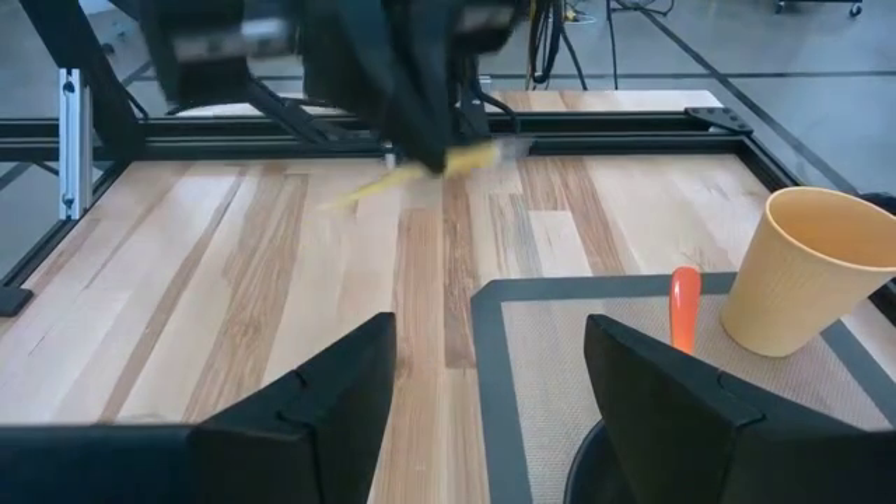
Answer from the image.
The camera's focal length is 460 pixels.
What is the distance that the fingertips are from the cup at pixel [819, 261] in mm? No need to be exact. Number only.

257

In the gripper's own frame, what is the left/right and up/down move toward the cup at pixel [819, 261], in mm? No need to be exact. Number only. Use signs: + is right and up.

206, -40

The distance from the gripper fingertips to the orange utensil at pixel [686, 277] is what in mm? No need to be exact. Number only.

174

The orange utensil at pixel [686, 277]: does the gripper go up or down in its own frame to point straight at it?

down

